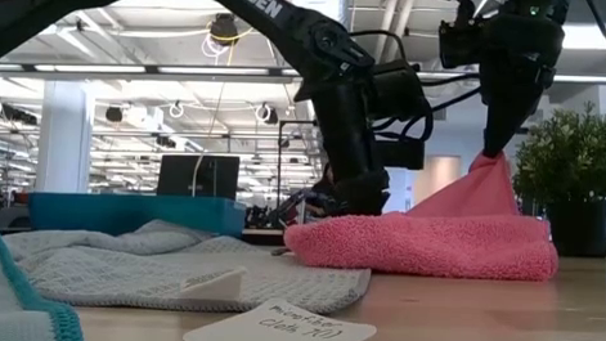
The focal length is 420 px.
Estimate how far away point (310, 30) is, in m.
0.468
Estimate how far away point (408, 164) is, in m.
0.472
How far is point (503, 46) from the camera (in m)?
0.338
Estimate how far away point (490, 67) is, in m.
0.446
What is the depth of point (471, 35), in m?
0.403
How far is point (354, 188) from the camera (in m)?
0.410
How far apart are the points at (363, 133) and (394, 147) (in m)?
0.038
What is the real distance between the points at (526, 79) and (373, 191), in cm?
17.3
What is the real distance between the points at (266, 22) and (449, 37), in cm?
20.3
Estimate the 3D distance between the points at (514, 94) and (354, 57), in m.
0.175
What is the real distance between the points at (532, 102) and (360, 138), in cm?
17.7
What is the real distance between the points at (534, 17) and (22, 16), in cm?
49.0
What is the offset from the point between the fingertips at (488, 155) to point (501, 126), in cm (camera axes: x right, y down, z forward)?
0.8, -2.7, -1.3
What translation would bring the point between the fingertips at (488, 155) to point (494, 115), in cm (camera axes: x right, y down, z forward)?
0.2, -3.8, -1.2
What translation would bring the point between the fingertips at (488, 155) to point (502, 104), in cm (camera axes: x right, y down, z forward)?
0.9, -4.8, -1.3
